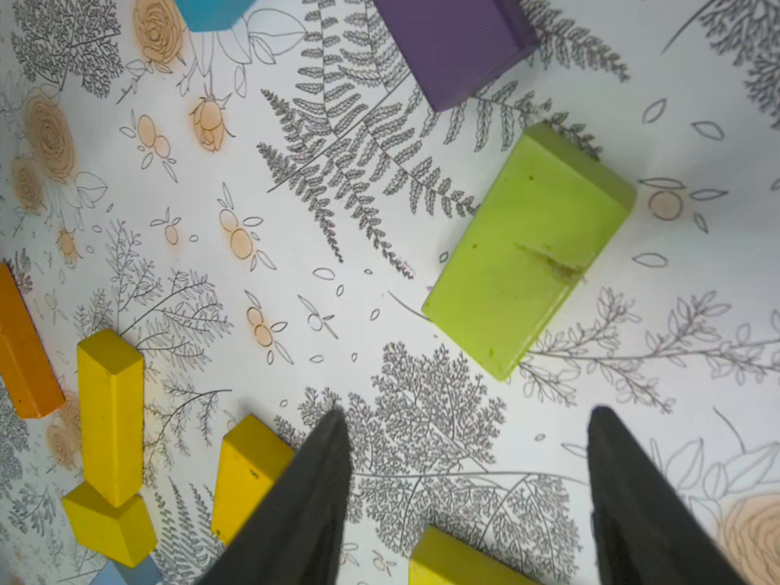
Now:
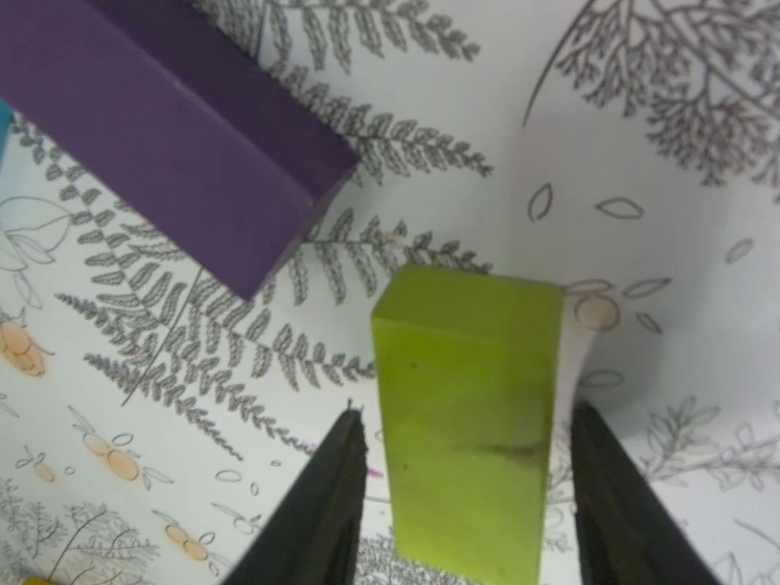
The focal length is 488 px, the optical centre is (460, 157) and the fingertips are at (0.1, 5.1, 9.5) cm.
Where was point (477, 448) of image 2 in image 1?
[534, 254]
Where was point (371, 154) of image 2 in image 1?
[548, 45]
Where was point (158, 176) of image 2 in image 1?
[417, 6]
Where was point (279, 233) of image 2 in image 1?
[483, 65]
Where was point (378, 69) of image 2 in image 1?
out of view
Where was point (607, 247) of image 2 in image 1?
[690, 157]
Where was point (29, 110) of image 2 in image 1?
out of view
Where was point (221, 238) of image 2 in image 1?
[441, 59]
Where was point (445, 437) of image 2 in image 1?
[517, 235]
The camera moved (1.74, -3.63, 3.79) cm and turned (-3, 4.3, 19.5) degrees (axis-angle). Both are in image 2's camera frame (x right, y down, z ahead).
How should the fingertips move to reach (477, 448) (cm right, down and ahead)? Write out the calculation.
Match in image 1: (534, 254)
Lens distortion: small
Corrected for the turn = (534, 254) rotated by (3, -4.3, -19.5) degrees = (520, 204)
Disparity in y = 204 − 448 = -244 px
Pixels from centre = 204 − 157 = 47 px
Depth = (focal length × move down − pixels from centre × move ahead) ÷ disparity = (488 × (-3.63) − 47 × 3.79) ÷ (-244) = (-1771.44 − 178.13) ÷ (-244) = -1949.57 ÷ (-244) = 8.0 cm
Right of the camera ≈ 0.3 cm
Down from the camera ≈ 4.4 cm
Offset = (right, down, depth) − fingertips = (0.3, 4.4, 8.0) − (0.1, 5.1, 9.5) = (0.2, -0.7, -1.5) cm
Between the fingers? maybe
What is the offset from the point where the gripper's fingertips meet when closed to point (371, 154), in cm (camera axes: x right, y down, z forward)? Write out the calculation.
Match in image 1: (548, 45)
Lens distortion: small
Corrected for the turn = (548, 45) rotated by (3, -4.3, -19.5) degrees = (465, 2)
Disparity in y = 2 − 154 = -152 px
Pixels from centre = 2 − 157 = -155 px
Depth = (focal length × move down − pixels from centre × move ahead) ÷ disparity = (488 × (-3.63) − (-155) × 3.79) ÷ (-152) = (-1771.44 − (-587.45)) ÷ (-152) = -1183.99 ÷ (-152) = 7.8 cm
Right of the camera = (x − centre x) × depth ÷ focal length = (371 − 460) × 7.8 ÷ 488 = -1.4 cm
Down from the camera = (y − centre y) × depth ÷ focal length = (154 − 157) × 7.8 ÷ 488 = 0.0 cm
Offset = (right, down, depth) − fingertips = (-1.4, 0.0, 7.8) − (0.1, 5.1, 9.5) = (-1.5, -5.1, -1.7) cm
Between the fingers? no
